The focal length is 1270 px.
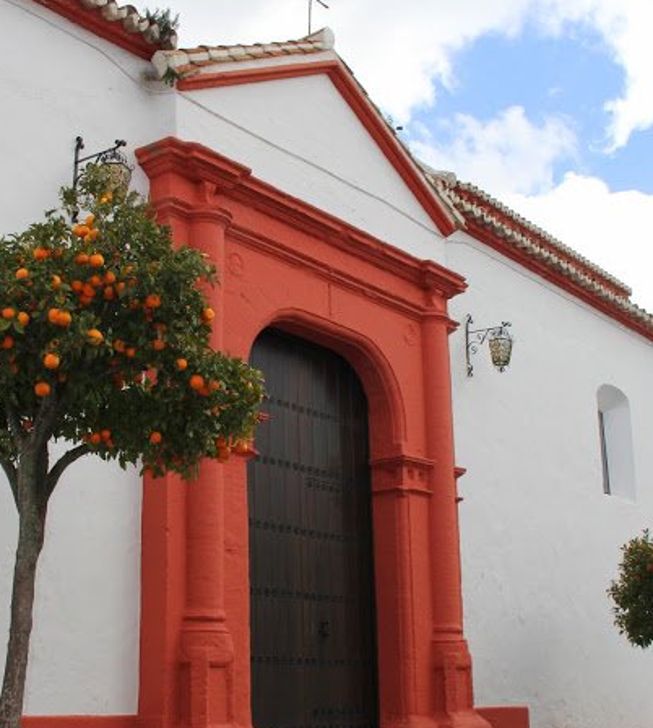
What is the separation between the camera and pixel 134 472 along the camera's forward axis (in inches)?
314

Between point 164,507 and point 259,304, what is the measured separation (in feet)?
5.66

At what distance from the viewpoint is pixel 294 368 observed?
968cm

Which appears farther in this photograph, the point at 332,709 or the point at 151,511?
the point at 332,709

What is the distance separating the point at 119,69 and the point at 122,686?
156 inches

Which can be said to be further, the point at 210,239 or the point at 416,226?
the point at 416,226

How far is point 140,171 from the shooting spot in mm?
8396

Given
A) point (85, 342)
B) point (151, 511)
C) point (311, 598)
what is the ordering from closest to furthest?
point (85, 342)
point (151, 511)
point (311, 598)

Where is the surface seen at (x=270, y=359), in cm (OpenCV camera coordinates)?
(-41, -3, 943)

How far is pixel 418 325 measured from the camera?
1057 centimetres

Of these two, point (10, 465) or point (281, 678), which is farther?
point (281, 678)

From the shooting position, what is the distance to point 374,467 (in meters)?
9.98

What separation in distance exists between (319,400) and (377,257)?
1.24 meters

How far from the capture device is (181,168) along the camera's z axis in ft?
27.3

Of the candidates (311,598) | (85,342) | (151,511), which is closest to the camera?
(85,342)

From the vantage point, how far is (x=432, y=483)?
10.1 meters

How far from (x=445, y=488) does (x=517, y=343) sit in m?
3.07

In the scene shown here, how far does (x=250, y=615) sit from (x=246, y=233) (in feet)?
8.63

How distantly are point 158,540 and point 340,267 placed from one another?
288cm

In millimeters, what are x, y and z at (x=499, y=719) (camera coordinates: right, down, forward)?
(1493, 3063, 11053)

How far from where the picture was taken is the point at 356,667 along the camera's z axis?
9689mm

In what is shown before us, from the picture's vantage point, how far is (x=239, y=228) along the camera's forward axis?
8.77 metres

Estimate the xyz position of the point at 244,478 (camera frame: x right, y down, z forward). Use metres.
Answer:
(-0.54, 0.75, 8.37)
